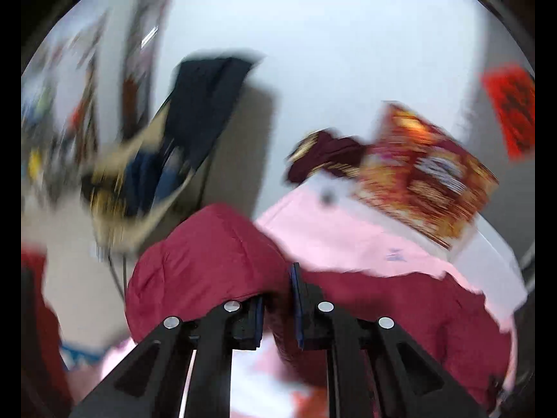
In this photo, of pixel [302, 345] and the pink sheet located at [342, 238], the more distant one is the pink sheet located at [342, 238].
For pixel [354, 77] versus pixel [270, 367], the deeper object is pixel [354, 77].
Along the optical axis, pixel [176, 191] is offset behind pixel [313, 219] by 177 millimeters.
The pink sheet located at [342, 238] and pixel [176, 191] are 519 millimeters apart.
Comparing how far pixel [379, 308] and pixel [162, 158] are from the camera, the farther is pixel [162, 158].
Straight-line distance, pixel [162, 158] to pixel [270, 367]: 702 millimeters.
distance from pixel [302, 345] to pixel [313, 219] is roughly 352 millimeters
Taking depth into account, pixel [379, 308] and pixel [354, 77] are 663 millimeters apart.
